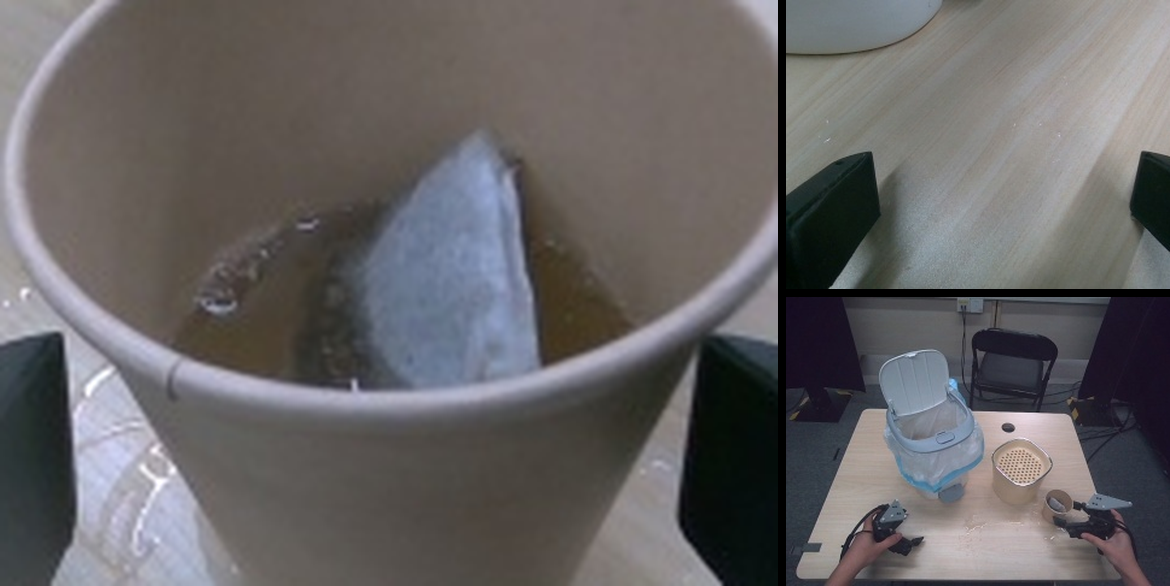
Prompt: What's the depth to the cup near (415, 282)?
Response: The z-distance from the camera to the cup near (415, 282) is 117 millimeters.

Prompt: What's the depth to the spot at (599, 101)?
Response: The z-distance from the camera to the spot at (599, 101) is 115 millimeters.

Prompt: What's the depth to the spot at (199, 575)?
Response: The z-distance from the camera to the spot at (199, 575) is 141 millimeters.

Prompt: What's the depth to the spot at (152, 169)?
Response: The z-distance from the camera to the spot at (152, 169) is 111 millimeters.

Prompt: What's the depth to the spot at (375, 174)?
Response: The z-distance from the camera to the spot at (375, 174) is 133 millimeters.

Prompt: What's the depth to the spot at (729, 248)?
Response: The z-distance from the camera to the spot at (729, 248) is 78 millimeters.

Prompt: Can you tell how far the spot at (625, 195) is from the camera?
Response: From the lens, the spot at (625, 195) is about 117 millimeters away.

